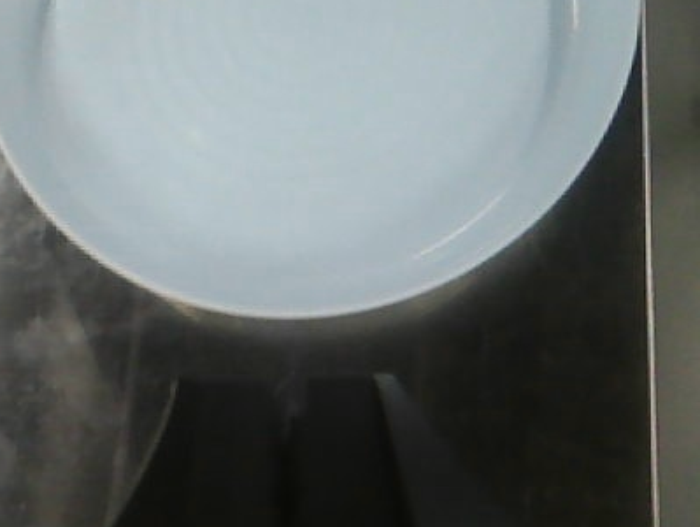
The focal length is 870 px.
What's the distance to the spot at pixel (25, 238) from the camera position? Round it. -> 25 centimetres
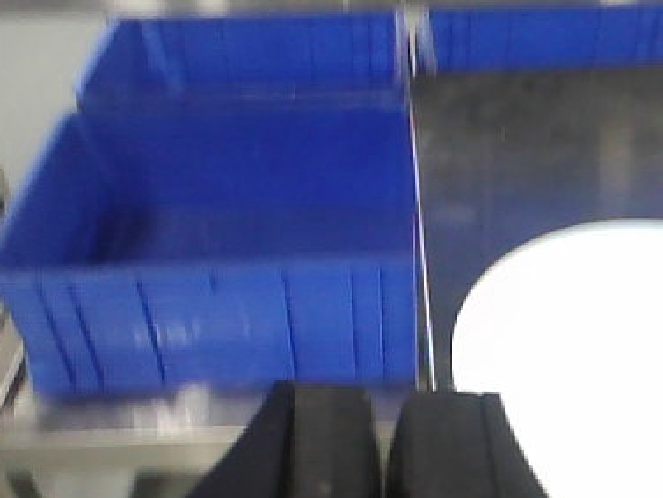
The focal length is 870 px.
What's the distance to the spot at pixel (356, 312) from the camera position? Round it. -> 88 centimetres
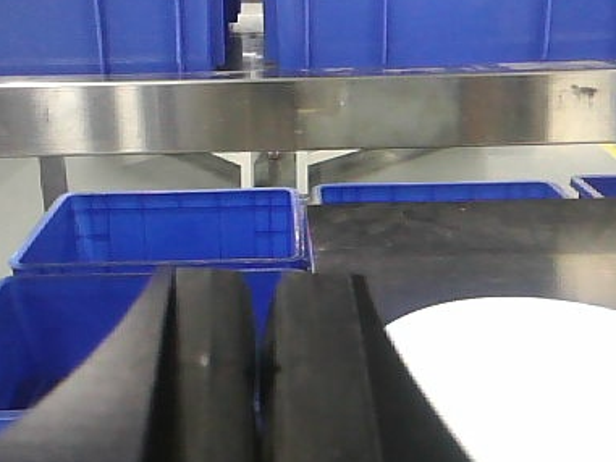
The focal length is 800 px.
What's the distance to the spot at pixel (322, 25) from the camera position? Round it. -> 66 centimetres
